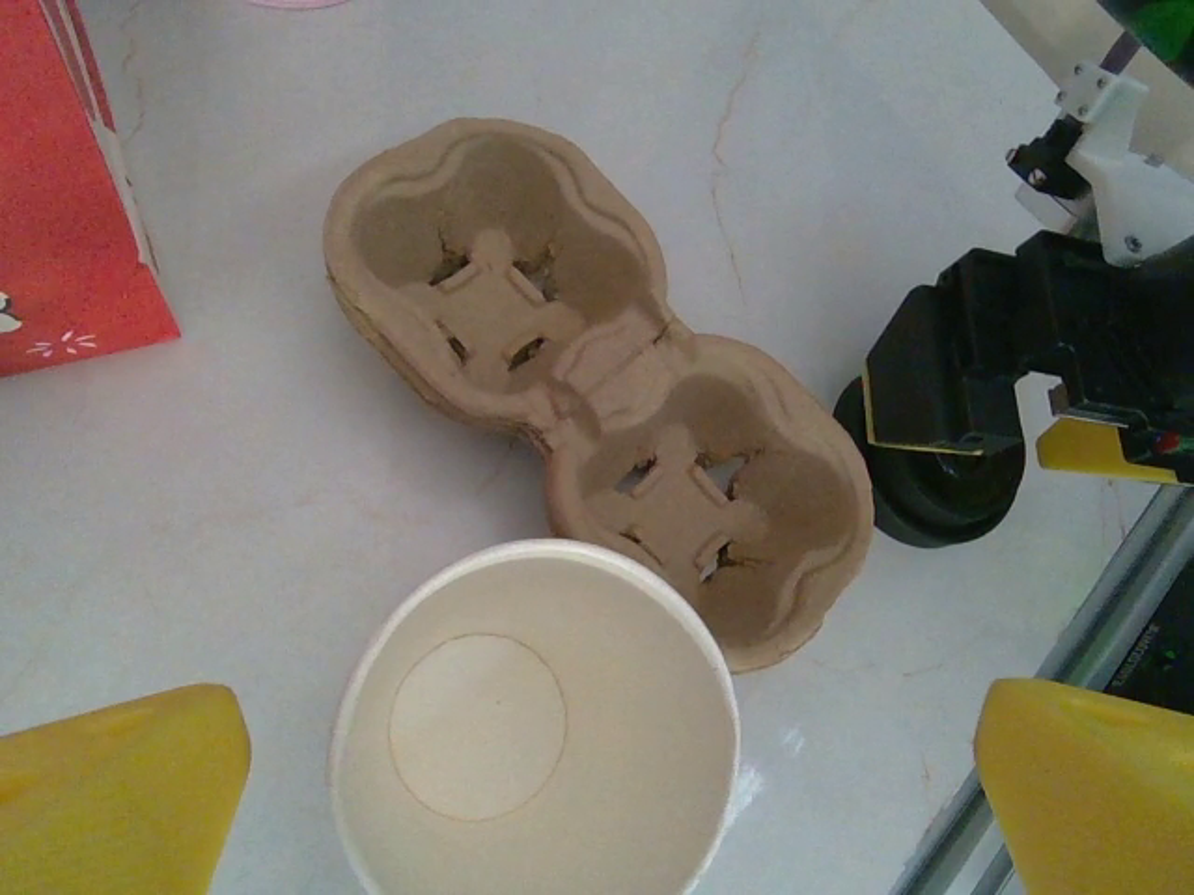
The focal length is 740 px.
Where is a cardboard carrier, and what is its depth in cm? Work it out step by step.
Pixel: (597, 448)
Edge pixels: (386, 151), (824, 618)
Apparent span = sqrt((824 - 386)**2 + (618 - 151)**2) = 640 px
Physical span ~ 21.3 cm
Distance = focal length * physical span / apparent span = 740 * 21.3 / 640 = 24.6 cm
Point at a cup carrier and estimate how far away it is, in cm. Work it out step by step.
Pixel: (597, 401)
Edge pixels: (386, 152), (823, 616)
Apparent span = sqrt((823 - 386)**2 + (616 - 152)**2) = 637 px
Physical span ~ 21.2 cm
Distance = focal length * physical span / apparent span = 740 * 21.2 / 637 = 24.6 cm
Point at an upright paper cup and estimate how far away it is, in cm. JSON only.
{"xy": [534, 718], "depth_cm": 25.9}
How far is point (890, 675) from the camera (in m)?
0.31
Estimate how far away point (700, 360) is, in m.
0.26
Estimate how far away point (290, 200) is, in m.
0.29
